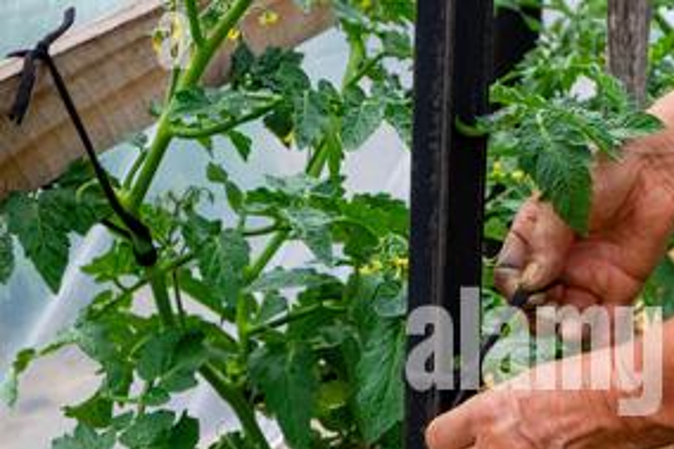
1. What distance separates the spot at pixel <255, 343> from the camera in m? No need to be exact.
2.1 m
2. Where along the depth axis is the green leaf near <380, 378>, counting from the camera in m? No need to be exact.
1.9 m
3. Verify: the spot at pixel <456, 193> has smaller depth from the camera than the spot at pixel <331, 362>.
Yes
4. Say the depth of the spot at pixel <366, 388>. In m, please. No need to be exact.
1.9 m
